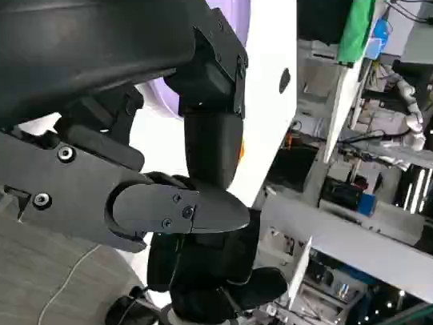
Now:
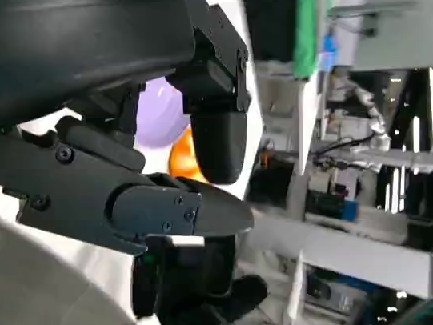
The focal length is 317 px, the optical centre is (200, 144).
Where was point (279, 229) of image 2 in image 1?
[292, 211]
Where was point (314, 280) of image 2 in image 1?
[318, 266]
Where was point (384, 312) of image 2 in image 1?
[383, 307]
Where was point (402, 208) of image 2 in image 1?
[421, 210]
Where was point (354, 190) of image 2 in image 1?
[374, 185]
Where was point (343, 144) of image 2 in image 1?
[374, 137]
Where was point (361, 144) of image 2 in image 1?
[393, 139]
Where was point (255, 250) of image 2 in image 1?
[265, 228]
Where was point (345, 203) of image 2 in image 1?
[362, 196]
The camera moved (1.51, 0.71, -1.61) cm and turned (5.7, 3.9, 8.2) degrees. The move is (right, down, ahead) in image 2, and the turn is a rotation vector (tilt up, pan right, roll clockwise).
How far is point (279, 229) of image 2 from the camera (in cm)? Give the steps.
Match in image 1: (292, 211)
Lens distortion: small
Without the rotation = (292, 211) rotated by (-5.7, -3.9, -8.2) degrees = (282, 231)
Disparity in x = 282 − 279 = 3 px, too small to triangulate
Depth ≈ 317.1 cm
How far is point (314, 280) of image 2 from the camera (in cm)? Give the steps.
Match in image 1: (318, 266)
Lens distortion: small
Without the rotation = (318, 266) rotated by (-5.7, -3.9, -8.2) degrees = (317, 283)
Disparity in x = 317 − 314 = 3 px, too small to triangulate
Depth ≈ 393.4 cm
